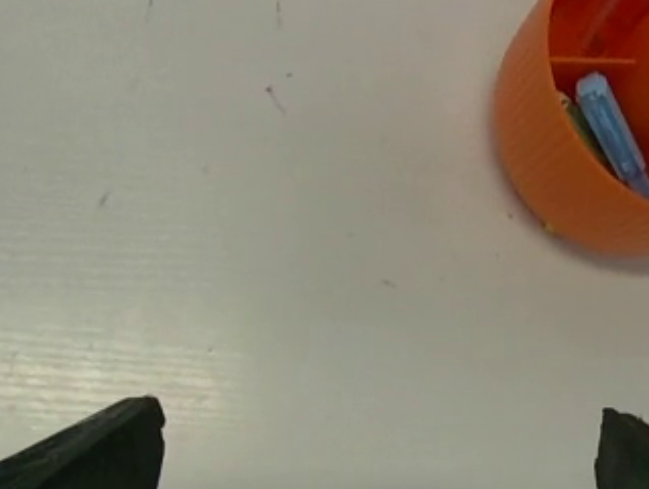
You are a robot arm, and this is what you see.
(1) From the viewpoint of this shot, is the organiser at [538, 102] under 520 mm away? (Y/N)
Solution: Y
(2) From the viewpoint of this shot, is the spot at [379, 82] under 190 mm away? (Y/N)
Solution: N
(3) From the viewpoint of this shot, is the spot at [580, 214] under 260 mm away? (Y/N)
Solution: N
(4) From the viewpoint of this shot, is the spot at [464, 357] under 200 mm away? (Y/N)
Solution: N
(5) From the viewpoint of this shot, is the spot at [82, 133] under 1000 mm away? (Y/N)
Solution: Y
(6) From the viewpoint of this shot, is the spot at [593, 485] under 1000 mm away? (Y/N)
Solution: Y
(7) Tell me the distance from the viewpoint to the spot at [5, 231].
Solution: Roughly 386 mm
